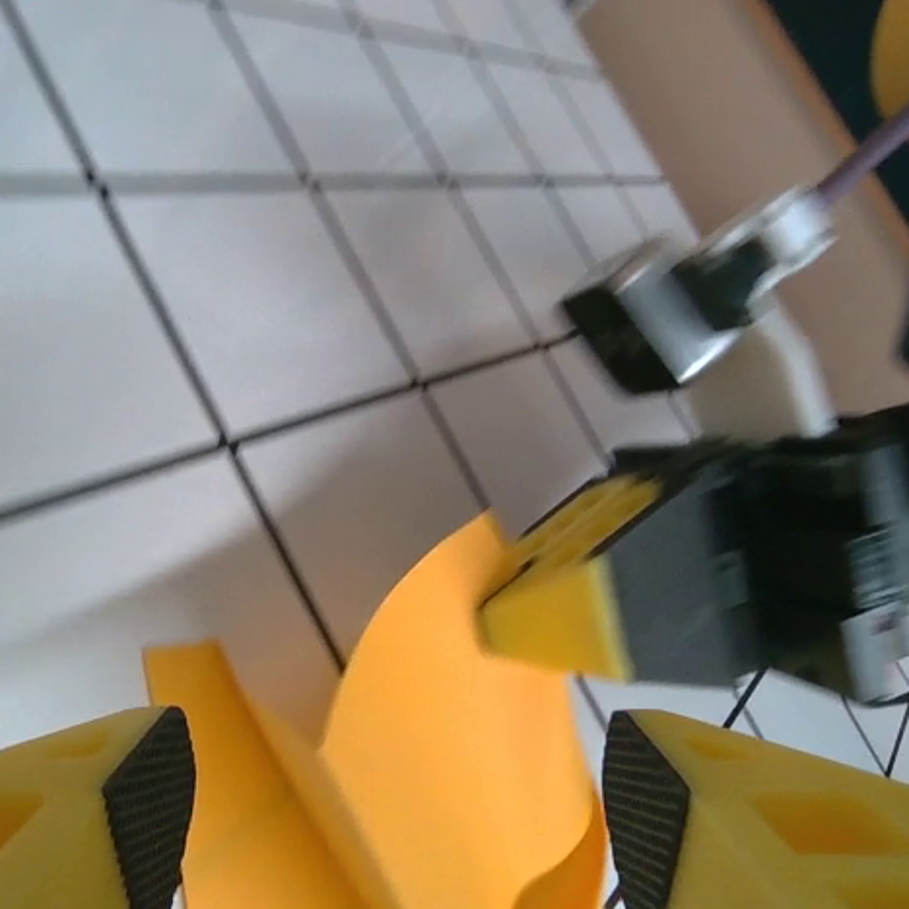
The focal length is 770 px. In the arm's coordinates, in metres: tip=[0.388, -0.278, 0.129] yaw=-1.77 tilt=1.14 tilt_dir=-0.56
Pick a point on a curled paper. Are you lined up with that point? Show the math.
Curled paper: pixel (437, 694)
Where the gripper would land if it went straight down: (70, 834)
Offset right in the picture: about 0.071 m
Offset up in the picture: about 0.035 m
Picture right, in the arm's axes = (cos(yaw), sin(yaw)) = (cos(-1.77), sin(-1.77)) = (-0.198, -0.980)
Picture up, in the arm's axes = (-sin(yaw), cos(yaw)) = (0.980, -0.198)
Move = offset right * picture right + offset up * picture up = 0.071 * (-0.198, -0.980) + 0.035 * (0.980, -0.198) = (0.020, -0.077) m
Goal = tip + move = (0.388, -0.278) + (0.020, -0.077) = (0.408, -0.355) m
Distance to move = sqrt(0.020^2 + (-0.077)^2) = 0.080 m
Lined up (within 0.02 m)? 0.080 >= 0.02, so no
